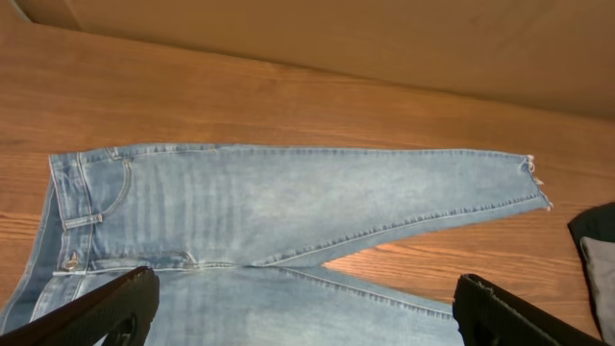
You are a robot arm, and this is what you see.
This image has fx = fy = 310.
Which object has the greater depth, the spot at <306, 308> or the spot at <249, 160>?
The spot at <249, 160>
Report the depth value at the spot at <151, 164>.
~52.9 cm
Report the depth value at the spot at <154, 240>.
~48.0 cm
